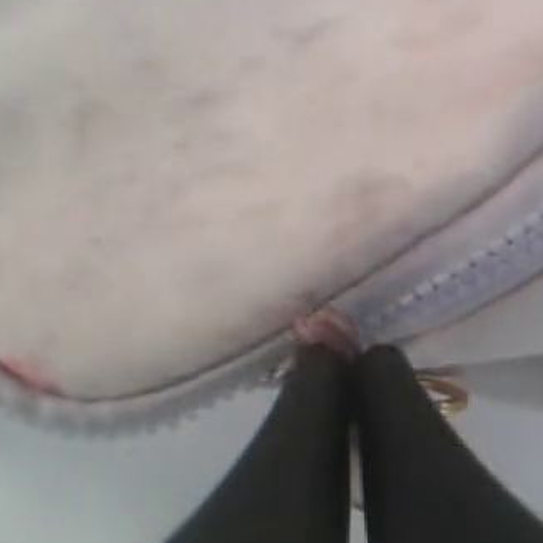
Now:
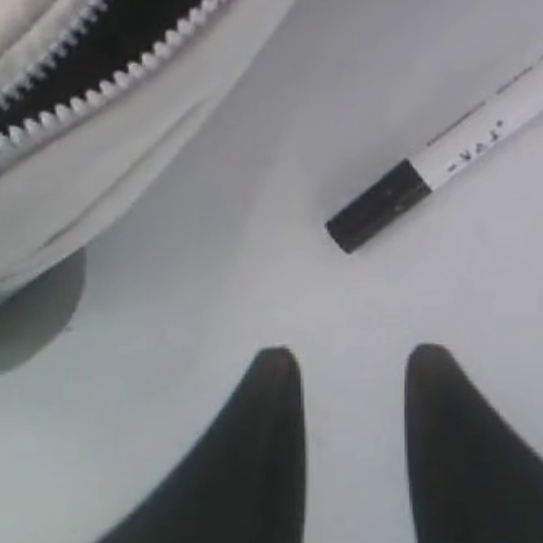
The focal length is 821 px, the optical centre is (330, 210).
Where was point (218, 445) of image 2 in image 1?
on the gripper
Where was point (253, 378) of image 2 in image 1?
on the gripper
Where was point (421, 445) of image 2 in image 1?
on the gripper
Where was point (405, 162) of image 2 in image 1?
out of view
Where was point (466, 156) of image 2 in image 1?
out of view
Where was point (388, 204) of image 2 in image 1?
out of view
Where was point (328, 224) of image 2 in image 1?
out of view
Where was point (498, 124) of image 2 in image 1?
out of view
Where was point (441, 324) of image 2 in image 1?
out of view
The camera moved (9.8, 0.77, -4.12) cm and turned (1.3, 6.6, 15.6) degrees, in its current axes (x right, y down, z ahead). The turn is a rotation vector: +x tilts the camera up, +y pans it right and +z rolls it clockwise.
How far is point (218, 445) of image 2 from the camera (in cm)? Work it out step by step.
Match in image 1: it moves with the camera, so can't triangulate
Depth by eye ≈ 9.0 cm
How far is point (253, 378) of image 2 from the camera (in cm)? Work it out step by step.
Match in image 1: it moves with the camera, so can't triangulate
Depth by eye ≈ 10.7 cm
